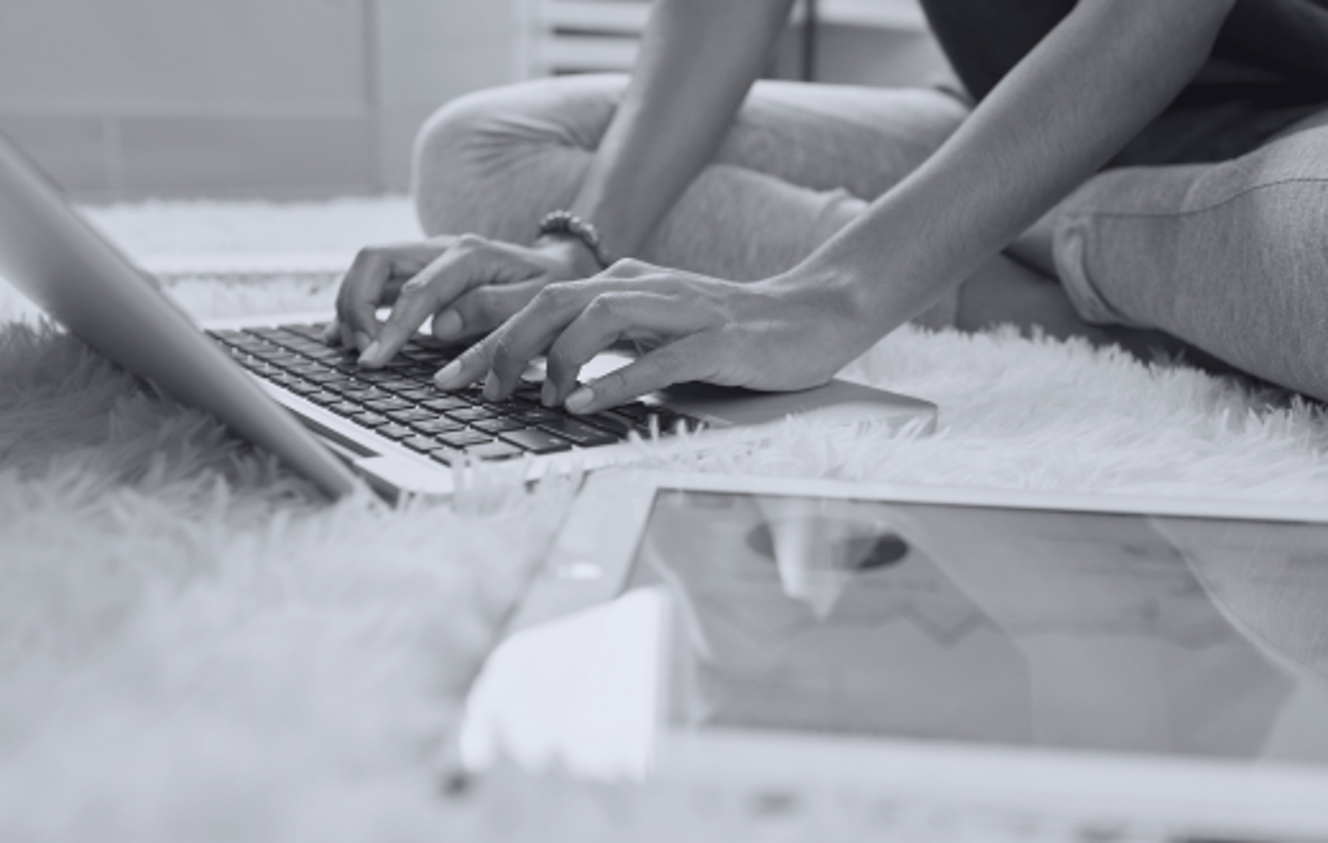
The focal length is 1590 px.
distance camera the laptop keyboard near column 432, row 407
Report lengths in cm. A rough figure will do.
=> 71
